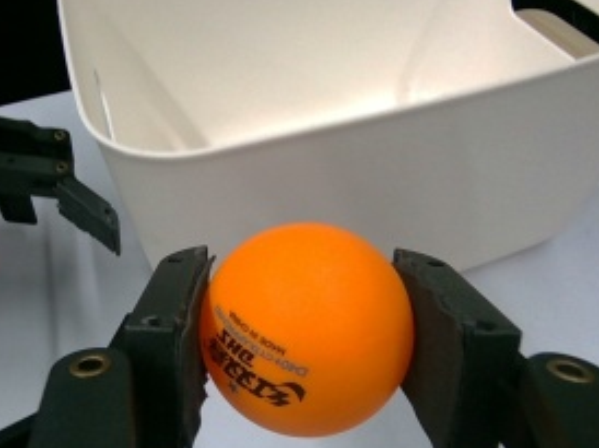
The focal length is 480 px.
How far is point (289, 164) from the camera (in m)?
0.157
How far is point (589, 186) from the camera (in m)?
0.243
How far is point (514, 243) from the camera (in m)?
0.268
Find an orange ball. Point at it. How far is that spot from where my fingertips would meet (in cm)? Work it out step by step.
Where the fingertips would meet: pixel (290, 276), depth ≈ 11.2 cm
Orange ball: pixel (307, 320), depth ≈ 7.7 cm
Ahead = object depth - fingertip depth = 7.7 - 11.2 = -3.5 cm
Right of the fingertips ≈ 0.0 cm
Down from the fingertips ≈ 0.5 cm
Straight-line distance = sqrt(ahead^2 + right^2 + down^2) = sqrt((-3.5)^2 + 0.0^2 + 0.5^2) = 3.5 cm
